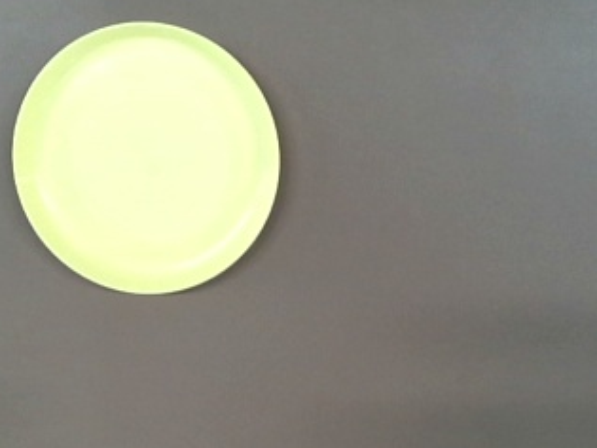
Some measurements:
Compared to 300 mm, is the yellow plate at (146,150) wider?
no
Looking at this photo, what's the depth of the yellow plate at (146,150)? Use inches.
20.1
